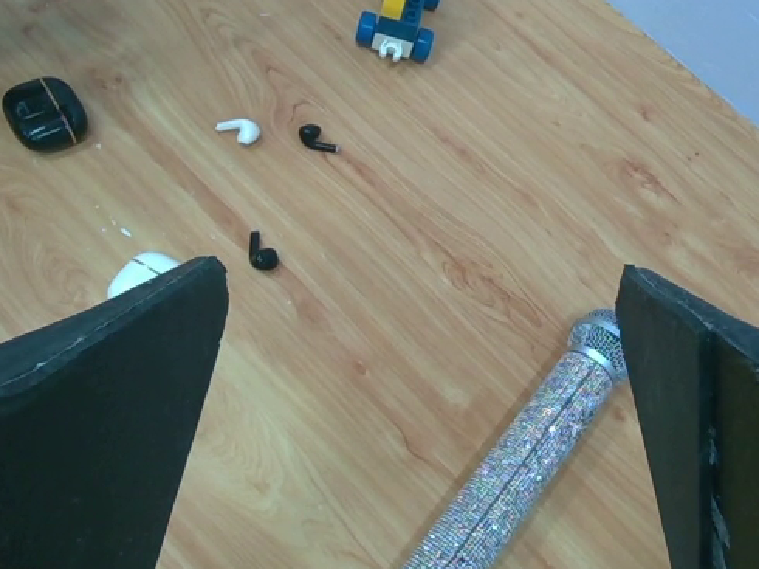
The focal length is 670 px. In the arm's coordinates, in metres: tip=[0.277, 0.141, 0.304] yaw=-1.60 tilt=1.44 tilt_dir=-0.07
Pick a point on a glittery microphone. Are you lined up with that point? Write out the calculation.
Glittery microphone: pixel (468, 538)
Spot straight below the gripper: (302, 481)
Offset right in the picture ≈ 0.091 m
Offset up in the picture ≈ -0.030 m
Picture right, in the arm's axes = (cos(yaw), sin(yaw)) = (cos(-1.60), sin(-1.60)) = (-0.029, -1.000)
Picture up, in the arm's axes = (-sin(yaw), cos(yaw)) = (1.000, -0.029)
Move = offset right · picture right + offset up · picture up = 0.091 · (-0.029, -1.000) + (-0.030) · (1.000, -0.029) = (-0.033, -0.090) m
Goal = tip + move = (0.277, 0.141) + (-0.033, -0.090) = (0.244, 0.051) m
Distance to move = √((-0.033)² + (-0.090)²) = 0.096 m
Lined up (within 0.02 m)? 0.096 ≥ 0.02, so no
